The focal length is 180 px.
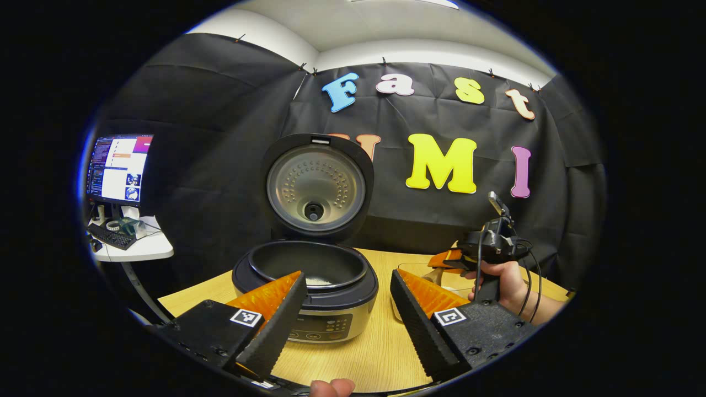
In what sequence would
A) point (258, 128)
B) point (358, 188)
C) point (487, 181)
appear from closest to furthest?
point (358, 188), point (487, 181), point (258, 128)

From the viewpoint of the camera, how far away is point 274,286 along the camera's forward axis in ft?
0.352

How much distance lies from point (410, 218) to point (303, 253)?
1.720 ft

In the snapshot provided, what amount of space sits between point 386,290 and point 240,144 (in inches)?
36.89

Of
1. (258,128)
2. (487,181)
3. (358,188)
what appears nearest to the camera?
(358,188)

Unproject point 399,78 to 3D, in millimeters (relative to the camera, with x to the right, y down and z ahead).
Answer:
(271, -800, 749)

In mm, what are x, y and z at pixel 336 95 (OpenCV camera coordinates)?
(-95, -711, 873)

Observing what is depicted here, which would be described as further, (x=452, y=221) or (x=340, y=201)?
(x=452, y=221)

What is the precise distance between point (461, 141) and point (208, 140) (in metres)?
1.172

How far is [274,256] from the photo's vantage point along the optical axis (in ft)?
0.907

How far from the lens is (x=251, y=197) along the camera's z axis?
0.803 meters

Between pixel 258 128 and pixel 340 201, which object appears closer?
pixel 340 201

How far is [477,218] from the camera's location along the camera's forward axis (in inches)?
24.36

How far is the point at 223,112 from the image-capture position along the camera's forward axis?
58.9cm

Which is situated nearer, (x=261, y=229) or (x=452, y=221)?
(x=452, y=221)

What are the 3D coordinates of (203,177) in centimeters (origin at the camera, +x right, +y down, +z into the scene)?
(-69.2, -12.0, 58.9)

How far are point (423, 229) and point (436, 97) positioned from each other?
749 mm

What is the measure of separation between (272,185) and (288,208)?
0.061 m

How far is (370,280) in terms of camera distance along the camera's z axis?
0.708ft

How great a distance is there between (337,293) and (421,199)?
0.629 metres

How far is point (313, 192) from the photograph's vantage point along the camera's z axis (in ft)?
1.063

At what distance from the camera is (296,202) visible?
326 mm

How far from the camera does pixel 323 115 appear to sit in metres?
0.895
